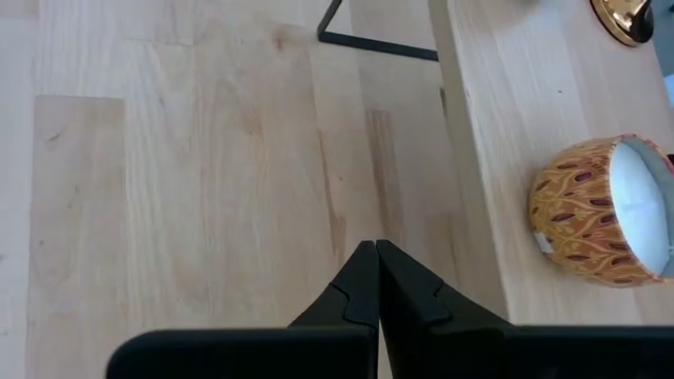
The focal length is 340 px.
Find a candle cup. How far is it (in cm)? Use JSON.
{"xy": [602, 190], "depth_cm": 12.0}
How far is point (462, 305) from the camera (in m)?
0.07
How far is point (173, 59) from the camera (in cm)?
24.7
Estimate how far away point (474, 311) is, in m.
0.06
